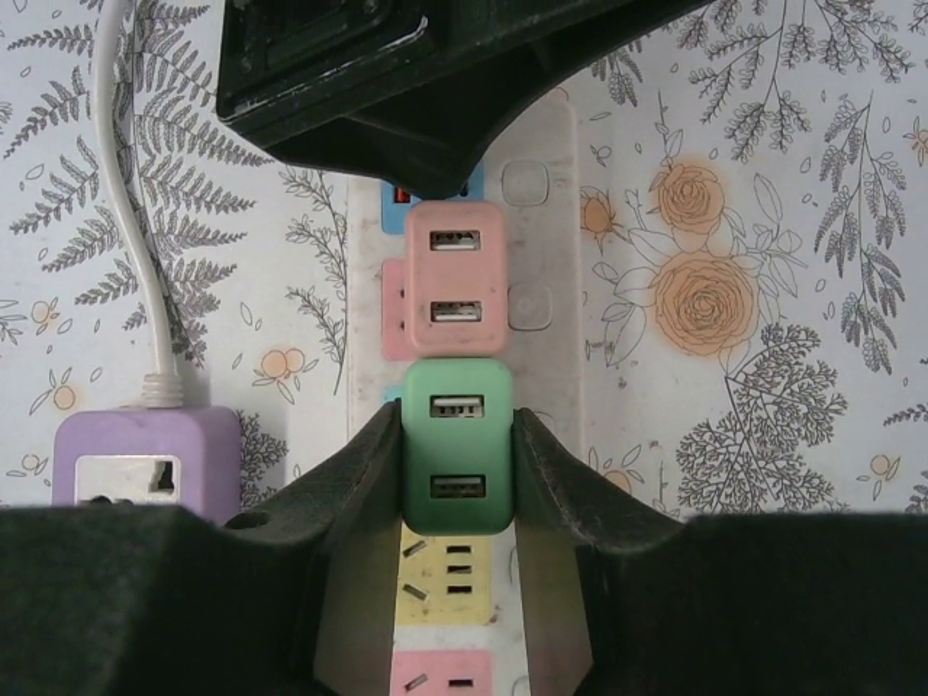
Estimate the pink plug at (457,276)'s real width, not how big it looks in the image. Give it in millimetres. 25 mm.
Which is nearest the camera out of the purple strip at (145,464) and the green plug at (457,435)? The green plug.
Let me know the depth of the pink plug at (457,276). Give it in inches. 5.5 in.
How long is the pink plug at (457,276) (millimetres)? 39 mm.
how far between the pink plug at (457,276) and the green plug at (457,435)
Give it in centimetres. 3.9 cm.
